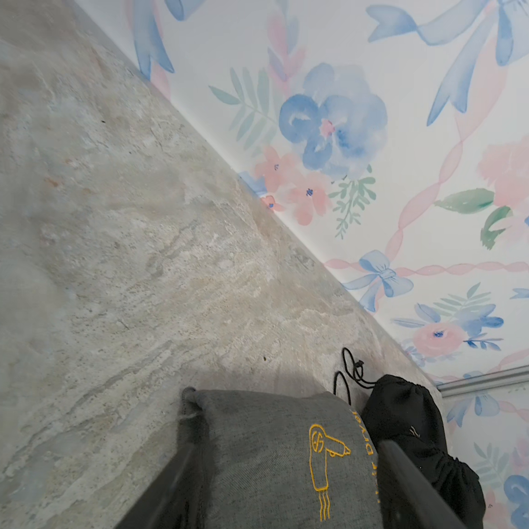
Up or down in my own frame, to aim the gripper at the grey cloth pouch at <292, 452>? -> It's down.
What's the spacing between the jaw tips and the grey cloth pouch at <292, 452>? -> That's about 214 millimeters.
